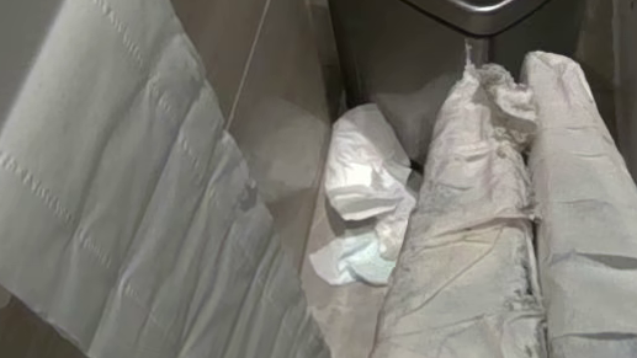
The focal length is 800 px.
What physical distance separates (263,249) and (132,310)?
11.7 cm

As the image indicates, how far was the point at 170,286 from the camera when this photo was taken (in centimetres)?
30.5

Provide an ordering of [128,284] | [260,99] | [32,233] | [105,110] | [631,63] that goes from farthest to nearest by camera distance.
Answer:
[631,63]
[260,99]
[128,284]
[105,110]
[32,233]

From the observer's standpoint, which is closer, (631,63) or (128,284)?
(128,284)

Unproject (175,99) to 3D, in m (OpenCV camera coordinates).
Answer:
(-0.047, -0.028, 0.282)

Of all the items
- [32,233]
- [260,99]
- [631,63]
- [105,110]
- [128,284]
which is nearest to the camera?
[32,233]

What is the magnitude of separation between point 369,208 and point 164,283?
0.559m

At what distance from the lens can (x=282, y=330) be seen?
1.476 ft

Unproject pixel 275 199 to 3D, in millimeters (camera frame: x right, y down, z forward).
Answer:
(-36, 18, 752)

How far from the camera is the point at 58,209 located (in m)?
0.225

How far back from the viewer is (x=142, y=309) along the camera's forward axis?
285 mm

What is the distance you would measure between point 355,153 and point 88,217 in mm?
664

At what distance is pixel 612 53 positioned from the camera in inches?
38.01

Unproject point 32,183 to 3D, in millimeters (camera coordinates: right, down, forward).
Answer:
(-70, 1, 213)

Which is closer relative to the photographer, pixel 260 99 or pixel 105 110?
pixel 105 110

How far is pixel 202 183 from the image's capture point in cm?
31.4

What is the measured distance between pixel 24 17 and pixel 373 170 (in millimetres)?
672

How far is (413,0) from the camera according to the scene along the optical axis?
655 millimetres

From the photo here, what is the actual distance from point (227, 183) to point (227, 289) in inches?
2.06

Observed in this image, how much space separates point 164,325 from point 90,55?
11.3 centimetres

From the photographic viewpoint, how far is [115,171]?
250mm

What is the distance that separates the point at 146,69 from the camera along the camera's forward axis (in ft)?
0.851

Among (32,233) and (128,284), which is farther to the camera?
(128,284)
